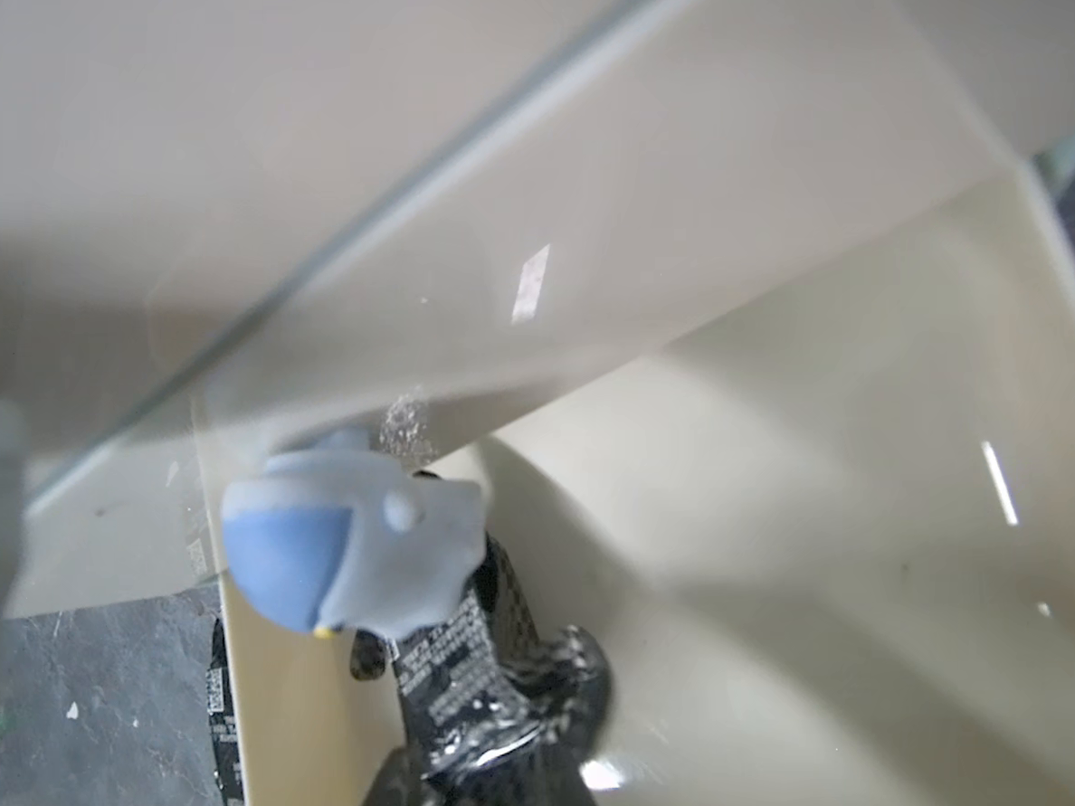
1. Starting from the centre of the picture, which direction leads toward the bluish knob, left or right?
left
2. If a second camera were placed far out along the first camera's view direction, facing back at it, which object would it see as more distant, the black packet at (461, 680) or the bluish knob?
the bluish knob
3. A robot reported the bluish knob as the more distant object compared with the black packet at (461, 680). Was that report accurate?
no
